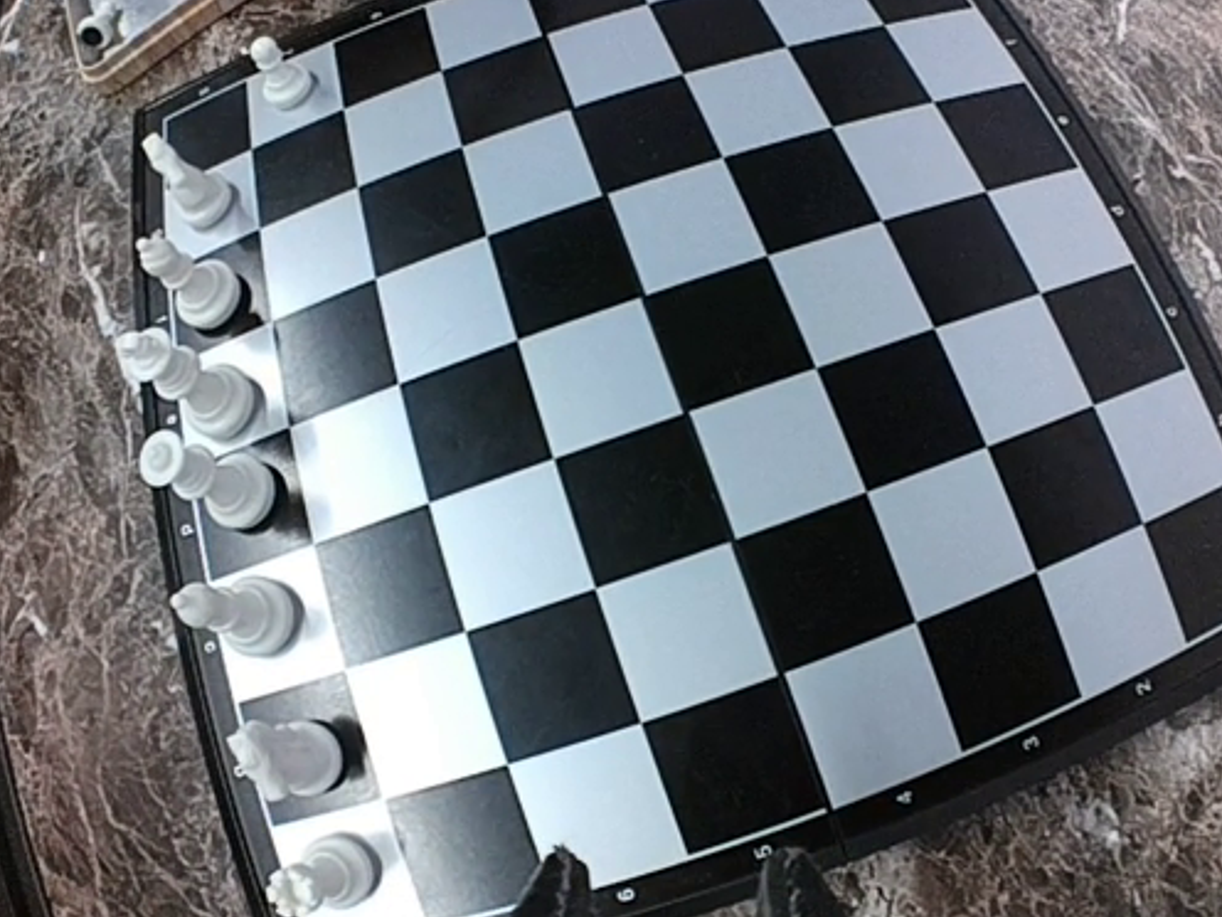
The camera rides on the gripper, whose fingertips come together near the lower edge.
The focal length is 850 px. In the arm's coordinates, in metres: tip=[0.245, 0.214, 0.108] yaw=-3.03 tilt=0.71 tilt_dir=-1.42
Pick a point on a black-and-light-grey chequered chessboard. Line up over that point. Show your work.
Black-and-light-grey chequered chessboard: pixel (757, 440)
Spot straight below the gripper: (688, 800)
Gap right in the image ≈ 0.016 m
Gap up in the image ≈ 0.081 m
Image right, in the arm's axes = (cos(yaw), sin(yaw)) = (cos(-3.03), sin(-3.03)) = (-0.994, -0.111)
Image up, in the arm's axes = (-sin(yaw), cos(yaw)) = (0.111, -0.994)
Move = gap right · image right + gap up · image up = 0.016 · (-0.994, -0.111) + 0.081 · (0.111, -0.994) = (-0.007, -0.082) m
Target = tip + move = (0.245, 0.214) + (-0.007, -0.082) = (0.238, 0.132) m
Length of the move = √((-0.007)² + (-0.082)²) = 0.082 m
Lined up before moving (within 0.02 m)? 0.082 ≥ 0.02, so no
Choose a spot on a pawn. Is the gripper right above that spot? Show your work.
Pawn: pixel (336, 876)
Spot straight below the gripper: (688, 800)
Gap right in the image ≈ -0.078 m
Gap up in the image ≈ -0.021 m
Image right, in the arm's axes = (cos(yaw), sin(yaw)) = (cos(-3.03), sin(-3.03)) = (-0.994, -0.111)
Image up, in the arm's axes = (-sin(yaw), cos(yaw)) = (0.111, -0.994)
Move = gap right · image right + gap up · image up = -0.078 · (-0.994, -0.111) + (-0.021) · (0.111, -0.994) = (0.075, 0.030) m
Target = tip + move = (0.245, 0.214) + (0.075, 0.030) = (0.320, 0.244) m
Length of the move = √(0.075² + 0.030²) = 0.081 m
Lined up (within 0.02 m)? 0.081 ≥ 0.02, so no
